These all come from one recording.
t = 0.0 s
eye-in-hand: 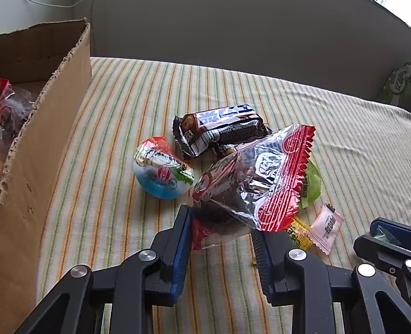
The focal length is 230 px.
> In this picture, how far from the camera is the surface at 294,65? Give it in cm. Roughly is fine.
roughly 65 centimeters
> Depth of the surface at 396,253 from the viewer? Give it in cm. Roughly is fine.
roughly 10 centimeters
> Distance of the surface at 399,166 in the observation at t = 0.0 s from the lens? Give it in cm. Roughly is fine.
roughly 22 centimeters
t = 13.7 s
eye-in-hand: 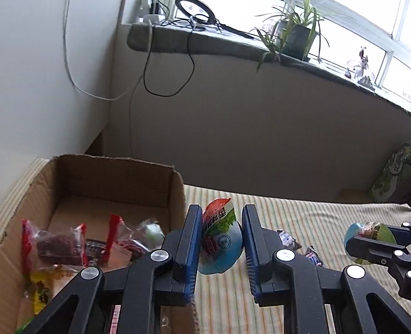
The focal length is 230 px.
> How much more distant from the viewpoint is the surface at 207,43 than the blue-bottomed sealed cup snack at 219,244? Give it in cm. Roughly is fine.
roughly 47 centimeters
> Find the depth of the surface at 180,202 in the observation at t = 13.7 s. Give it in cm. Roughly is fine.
roughly 25 centimeters
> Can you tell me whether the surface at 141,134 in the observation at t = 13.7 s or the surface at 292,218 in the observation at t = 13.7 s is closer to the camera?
the surface at 292,218 in the observation at t = 13.7 s
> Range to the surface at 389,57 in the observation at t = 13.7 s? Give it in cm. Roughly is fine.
roughly 119 centimeters
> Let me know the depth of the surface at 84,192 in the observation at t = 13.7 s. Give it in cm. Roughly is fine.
roughly 28 centimeters
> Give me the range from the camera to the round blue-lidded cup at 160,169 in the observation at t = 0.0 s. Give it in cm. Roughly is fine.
roughly 14 centimeters
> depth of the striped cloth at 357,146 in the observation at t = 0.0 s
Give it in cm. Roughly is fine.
roughly 22 centimeters
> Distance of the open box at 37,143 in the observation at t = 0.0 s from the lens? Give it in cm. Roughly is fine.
roughly 10 centimeters
